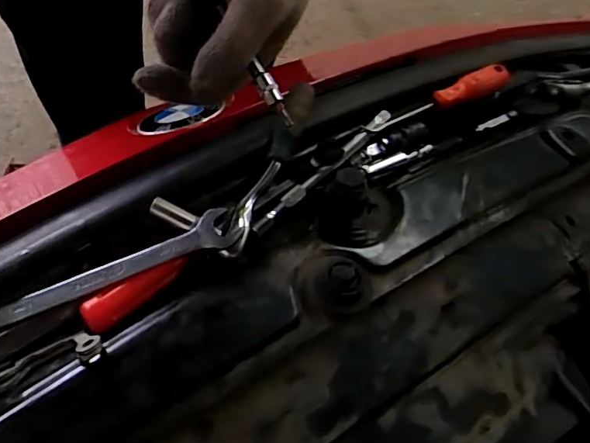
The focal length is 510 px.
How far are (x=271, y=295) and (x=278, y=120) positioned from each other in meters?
0.129

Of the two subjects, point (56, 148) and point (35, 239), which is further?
point (56, 148)

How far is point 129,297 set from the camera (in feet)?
1.031

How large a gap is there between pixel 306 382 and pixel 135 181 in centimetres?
17.7

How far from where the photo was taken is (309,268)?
0.334 m

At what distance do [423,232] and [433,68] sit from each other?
0.168m

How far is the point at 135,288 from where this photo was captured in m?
0.316

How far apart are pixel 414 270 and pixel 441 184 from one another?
0.070 meters

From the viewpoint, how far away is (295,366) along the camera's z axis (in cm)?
33.2

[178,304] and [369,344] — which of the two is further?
[369,344]

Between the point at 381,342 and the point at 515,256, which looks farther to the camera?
the point at 515,256

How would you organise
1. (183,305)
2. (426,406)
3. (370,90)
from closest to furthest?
1. (183,305)
2. (426,406)
3. (370,90)

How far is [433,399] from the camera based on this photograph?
34.8 centimetres

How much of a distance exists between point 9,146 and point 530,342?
1142 mm

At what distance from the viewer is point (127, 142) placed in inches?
16.94

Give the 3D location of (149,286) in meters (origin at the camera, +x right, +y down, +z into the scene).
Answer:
(-0.092, 0.041, 0.319)

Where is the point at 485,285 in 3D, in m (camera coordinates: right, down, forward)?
(0.126, 0.041, 0.387)

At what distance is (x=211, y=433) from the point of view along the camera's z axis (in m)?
0.307

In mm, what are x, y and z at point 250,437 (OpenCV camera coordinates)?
(-28, 121, 307)

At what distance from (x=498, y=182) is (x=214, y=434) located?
0.871 feet

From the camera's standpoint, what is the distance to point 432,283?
0.378 meters

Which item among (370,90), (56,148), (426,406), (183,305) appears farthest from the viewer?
(56,148)

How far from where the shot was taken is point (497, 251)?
1.311 ft
